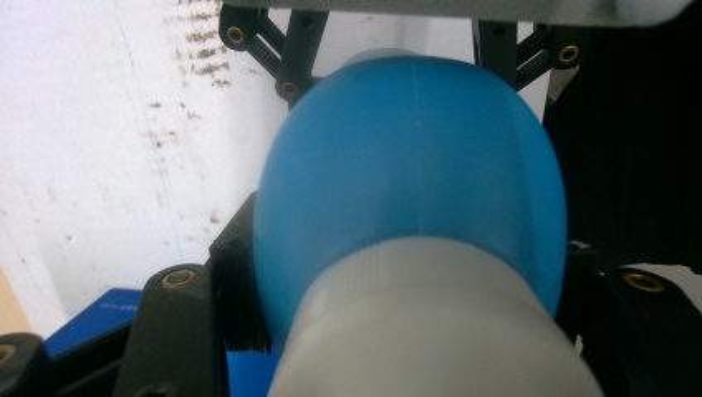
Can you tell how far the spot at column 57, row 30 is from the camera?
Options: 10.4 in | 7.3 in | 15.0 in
10.4 in
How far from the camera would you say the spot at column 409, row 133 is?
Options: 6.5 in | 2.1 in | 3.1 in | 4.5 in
3.1 in
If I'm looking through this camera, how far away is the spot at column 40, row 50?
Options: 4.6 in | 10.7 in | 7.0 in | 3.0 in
10.7 in
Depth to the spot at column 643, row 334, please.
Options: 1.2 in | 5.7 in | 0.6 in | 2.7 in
2.7 in
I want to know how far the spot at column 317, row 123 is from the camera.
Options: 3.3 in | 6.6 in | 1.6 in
3.3 in
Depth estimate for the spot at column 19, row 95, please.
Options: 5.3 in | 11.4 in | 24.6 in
11.4 in
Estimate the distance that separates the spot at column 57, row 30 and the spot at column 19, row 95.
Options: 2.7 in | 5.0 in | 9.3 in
2.7 in
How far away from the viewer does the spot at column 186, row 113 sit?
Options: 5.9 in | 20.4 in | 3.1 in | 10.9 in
10.9 in
